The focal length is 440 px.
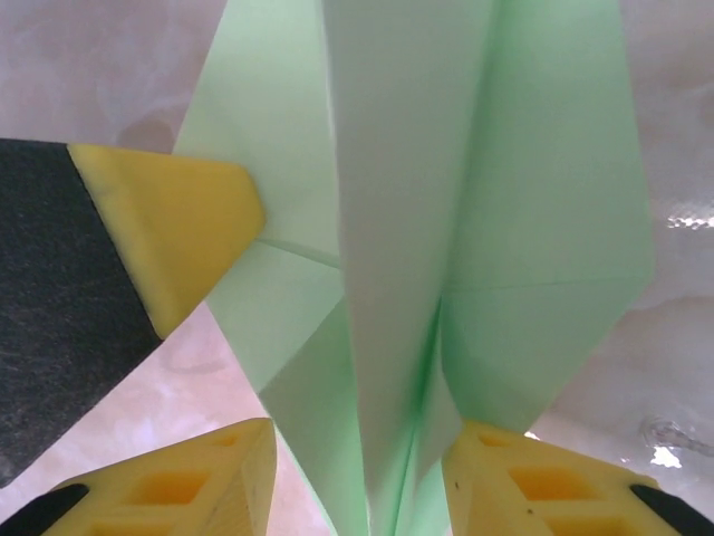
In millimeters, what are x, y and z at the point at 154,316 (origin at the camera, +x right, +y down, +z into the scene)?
(-34, 7, 73)

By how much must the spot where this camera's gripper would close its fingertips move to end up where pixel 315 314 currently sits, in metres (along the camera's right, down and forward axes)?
(-0.010, -0.026, 0.003)

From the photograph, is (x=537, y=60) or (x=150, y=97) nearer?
(x=537, y=60)

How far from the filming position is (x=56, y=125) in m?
0.15

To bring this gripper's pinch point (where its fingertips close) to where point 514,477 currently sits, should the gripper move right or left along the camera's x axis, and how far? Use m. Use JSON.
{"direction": "right", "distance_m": 0.024}

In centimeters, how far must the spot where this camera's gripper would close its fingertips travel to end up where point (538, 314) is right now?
4.7

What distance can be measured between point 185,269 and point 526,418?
0.08 m

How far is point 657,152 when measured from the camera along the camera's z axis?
8.7 cm

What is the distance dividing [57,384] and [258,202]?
0.05 meters

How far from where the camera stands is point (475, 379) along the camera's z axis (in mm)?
99

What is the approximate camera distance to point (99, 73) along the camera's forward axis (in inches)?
5.53

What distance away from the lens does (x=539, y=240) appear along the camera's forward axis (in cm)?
9.5

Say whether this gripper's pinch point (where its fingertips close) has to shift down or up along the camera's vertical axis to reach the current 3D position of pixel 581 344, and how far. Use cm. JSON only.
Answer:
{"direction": "up", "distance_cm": 1.9}

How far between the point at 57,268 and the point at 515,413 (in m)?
0.09

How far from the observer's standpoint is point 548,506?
5.8 cm

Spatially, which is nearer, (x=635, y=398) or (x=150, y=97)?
(x=635, y=398)

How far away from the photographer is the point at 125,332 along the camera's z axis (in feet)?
0.23

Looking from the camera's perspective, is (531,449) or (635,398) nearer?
(531,449)

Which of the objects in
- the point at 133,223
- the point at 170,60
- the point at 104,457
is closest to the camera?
the point at 133,223

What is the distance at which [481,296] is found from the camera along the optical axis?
0.10 meters

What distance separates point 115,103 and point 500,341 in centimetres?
13.7

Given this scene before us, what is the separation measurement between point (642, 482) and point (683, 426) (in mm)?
41

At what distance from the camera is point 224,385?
0.464ft

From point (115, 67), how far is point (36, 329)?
10.9 centimetres

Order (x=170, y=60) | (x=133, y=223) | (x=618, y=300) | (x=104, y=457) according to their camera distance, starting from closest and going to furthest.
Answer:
1. (x=133, y=223)
2. (x=618, y=300)
3. (x=170, y=60)
4. (x=104, y=457)

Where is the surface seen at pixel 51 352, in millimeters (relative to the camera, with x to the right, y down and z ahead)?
(-45, 12, 64)

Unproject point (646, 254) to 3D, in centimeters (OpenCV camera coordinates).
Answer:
(6.0, -0.4, 9.0)
